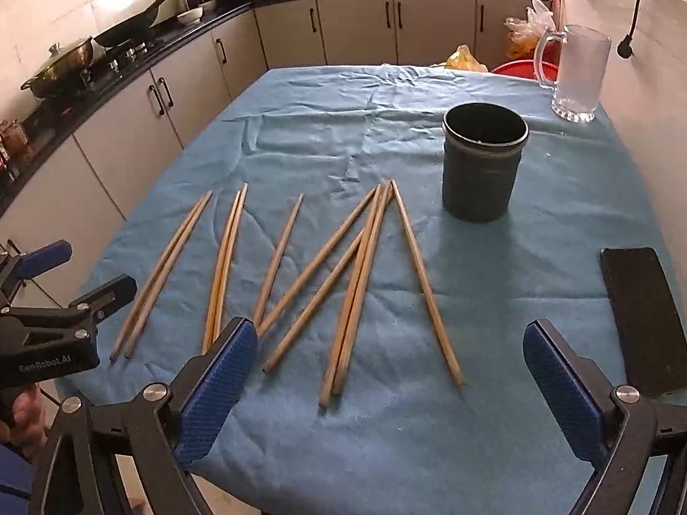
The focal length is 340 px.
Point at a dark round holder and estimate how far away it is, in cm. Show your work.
Position in the image: (482, 168)
Opposite edges: (443, 162), (520, 163)
Apparent span = sqrt((520 - 443)^2 + (163 - 162)^2) = 77 px
Actual span: about 7.2 cm
Depth = focal length * actual span / apparent span = 340 * 7.2 / 77 = 31.8 cm
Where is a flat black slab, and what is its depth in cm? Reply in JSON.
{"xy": [646, 318], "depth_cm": 24.3}
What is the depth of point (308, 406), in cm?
22.5
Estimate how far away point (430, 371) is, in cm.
24.3
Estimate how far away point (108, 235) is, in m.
0.828
